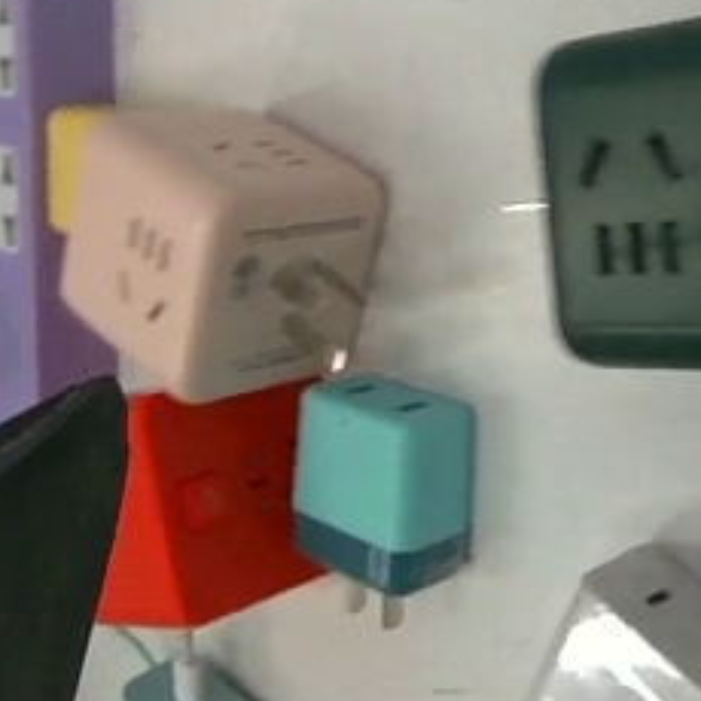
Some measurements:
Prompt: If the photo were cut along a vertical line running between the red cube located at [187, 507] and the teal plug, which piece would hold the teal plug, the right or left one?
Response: right

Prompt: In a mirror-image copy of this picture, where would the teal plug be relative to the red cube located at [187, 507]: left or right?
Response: left

